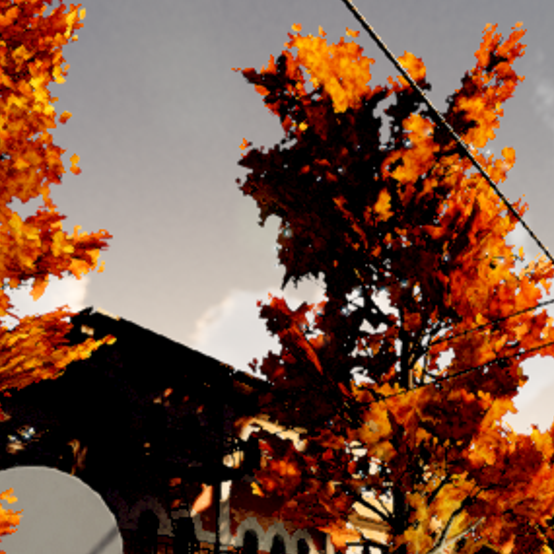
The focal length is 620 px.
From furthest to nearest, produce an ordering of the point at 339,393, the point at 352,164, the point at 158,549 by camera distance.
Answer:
1. the point at 352,164
2. the point at 158,549
3. the point at 339,393

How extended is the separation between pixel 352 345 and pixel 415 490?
20.3ft

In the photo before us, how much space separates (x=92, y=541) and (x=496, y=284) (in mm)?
11504

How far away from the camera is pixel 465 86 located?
50.1 feet

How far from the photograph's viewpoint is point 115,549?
6.87 m

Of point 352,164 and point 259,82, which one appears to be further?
point 259,82

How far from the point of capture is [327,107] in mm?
14670

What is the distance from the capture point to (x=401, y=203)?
15.7m

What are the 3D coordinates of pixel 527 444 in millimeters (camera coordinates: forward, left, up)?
(10575, -4607, -3040)

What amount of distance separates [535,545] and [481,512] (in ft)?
32.0

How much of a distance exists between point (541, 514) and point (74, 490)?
9.55 metres

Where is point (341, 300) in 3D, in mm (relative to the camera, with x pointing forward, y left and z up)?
(16579, -1760, -700)

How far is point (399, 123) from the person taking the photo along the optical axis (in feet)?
49.1

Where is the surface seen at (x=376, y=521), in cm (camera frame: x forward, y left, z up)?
(1771, -302, -746)

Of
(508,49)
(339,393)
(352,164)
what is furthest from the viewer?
(508,49)

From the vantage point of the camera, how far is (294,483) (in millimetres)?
10744

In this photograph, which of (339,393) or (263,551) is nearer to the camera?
(339,393)

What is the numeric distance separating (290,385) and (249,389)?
15.1ft

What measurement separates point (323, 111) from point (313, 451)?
30.4 ft

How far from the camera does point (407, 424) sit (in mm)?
9615

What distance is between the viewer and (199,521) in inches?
547

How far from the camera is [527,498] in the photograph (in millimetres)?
12103

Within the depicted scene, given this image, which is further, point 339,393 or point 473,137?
point 473,137
